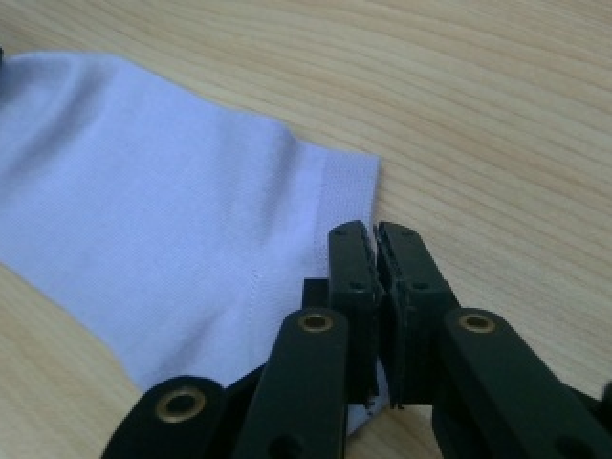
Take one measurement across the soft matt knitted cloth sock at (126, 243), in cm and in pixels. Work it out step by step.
Actual span ≈ 8.7 cm
Opposite edges: (93, 331), (186, 92)
Span in the image = √((186 − 93)² + (331 − 92)²) = 256 px
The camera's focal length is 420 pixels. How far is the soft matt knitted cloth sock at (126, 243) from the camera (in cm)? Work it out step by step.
Distance = focal length × actual span ÷ span in the image = 420 × 8.7 ÷ 256 = 14.3 cm
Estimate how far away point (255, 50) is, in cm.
15.9
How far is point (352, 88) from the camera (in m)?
0.147
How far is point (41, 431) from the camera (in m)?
0.108
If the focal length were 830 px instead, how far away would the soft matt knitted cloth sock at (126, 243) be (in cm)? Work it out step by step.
Distance = focal length × actual span ÷ span in the image = 830 × 8.7 ÷ 256 = 28.2 cm
